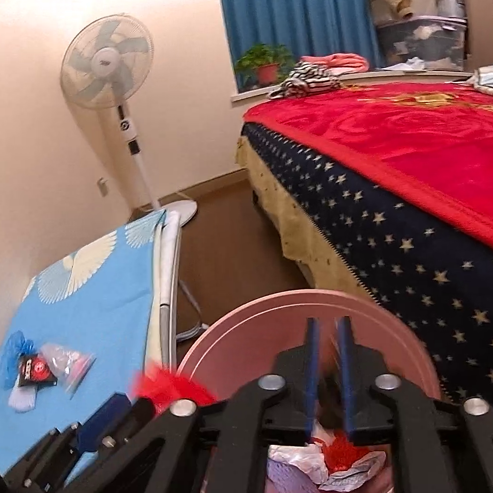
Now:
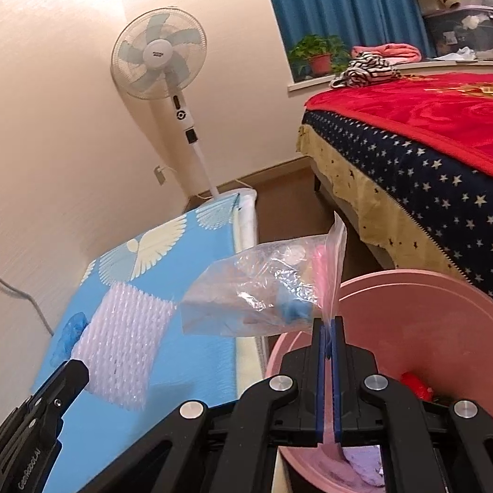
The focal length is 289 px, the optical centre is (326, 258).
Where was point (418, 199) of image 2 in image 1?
[327, 216]
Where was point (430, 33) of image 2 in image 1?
[381, 43]
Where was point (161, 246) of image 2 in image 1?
[92, 264]
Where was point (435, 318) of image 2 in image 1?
hidden
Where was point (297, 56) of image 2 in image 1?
[243, 66]
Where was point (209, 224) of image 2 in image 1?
[135, 242]
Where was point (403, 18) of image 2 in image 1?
[355, 28]
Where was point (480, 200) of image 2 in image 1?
[379, 217]
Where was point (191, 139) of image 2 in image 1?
[134, 150]
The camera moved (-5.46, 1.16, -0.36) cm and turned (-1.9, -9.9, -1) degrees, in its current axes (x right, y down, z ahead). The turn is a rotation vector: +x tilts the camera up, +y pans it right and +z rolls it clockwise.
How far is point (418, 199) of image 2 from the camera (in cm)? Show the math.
Match in image 1: (327, 216)
Lens distortion: too large to triangulate
Estimated depth ~ 34.3 cm
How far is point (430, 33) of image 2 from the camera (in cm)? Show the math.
Match in image 1: (381, 43)
Lens distortion: too large to triangulate
Estimated depth ~ 174.7 cm
